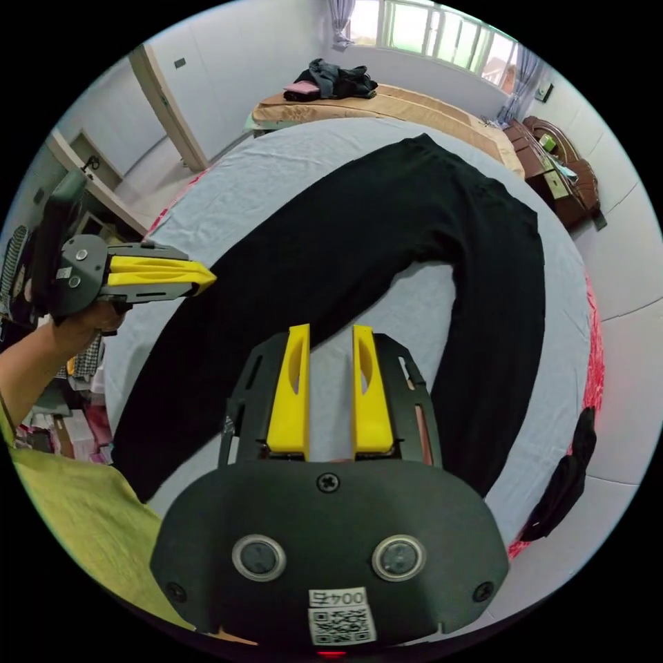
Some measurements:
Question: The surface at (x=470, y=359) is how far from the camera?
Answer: approximately 20.1 cm

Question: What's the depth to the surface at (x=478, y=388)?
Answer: approximately 19.2 cm

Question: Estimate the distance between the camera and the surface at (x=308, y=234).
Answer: approximately 23.1 cm

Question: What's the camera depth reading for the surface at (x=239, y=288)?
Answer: approximately 22.2 cm

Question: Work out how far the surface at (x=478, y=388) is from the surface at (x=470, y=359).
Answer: approximately 3.9 cm

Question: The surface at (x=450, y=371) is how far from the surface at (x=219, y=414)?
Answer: approximately 29.0 cm

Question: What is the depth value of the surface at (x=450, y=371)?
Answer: approximately 20.4 cm

